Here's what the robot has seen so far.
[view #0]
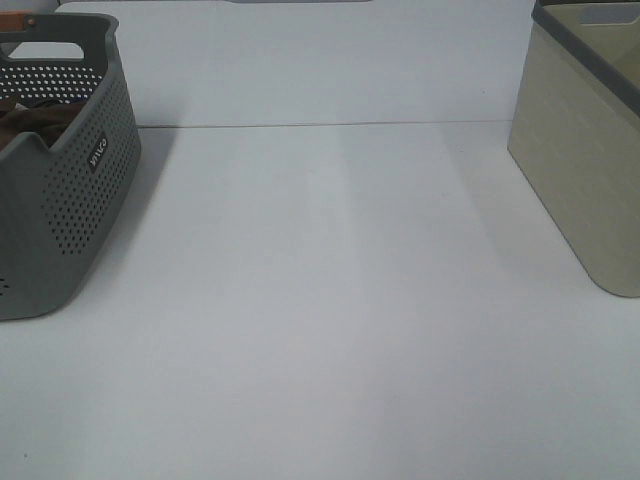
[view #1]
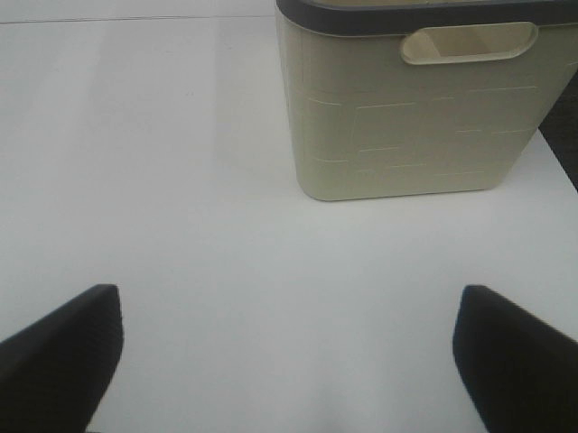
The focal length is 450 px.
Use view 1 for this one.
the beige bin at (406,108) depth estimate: 35.2 centimetres.
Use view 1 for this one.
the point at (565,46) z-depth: 31.7 centimetres.
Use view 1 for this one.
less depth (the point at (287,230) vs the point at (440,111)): The point at (440,111).
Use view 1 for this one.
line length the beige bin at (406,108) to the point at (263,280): 18.8 centimetres.
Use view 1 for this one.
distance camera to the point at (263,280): 39.6 centimetres.
